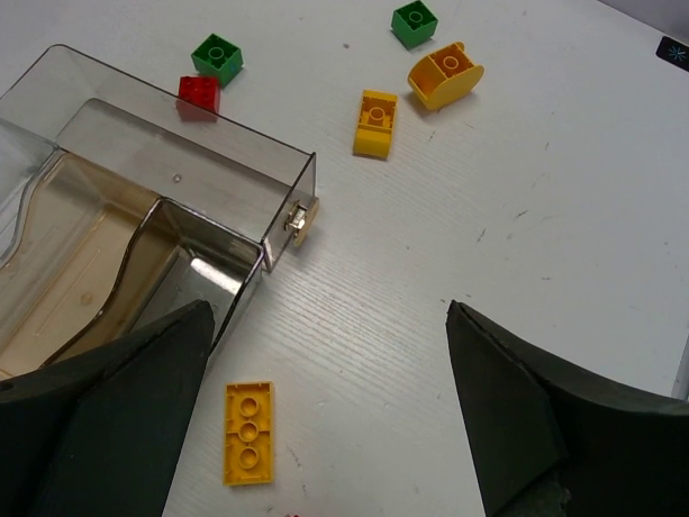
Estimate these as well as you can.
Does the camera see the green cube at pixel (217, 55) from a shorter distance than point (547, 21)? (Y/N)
Y.

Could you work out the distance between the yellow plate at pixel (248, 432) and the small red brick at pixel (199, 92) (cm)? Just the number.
28.2

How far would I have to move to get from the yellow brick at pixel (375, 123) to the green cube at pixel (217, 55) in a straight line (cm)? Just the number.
16.0

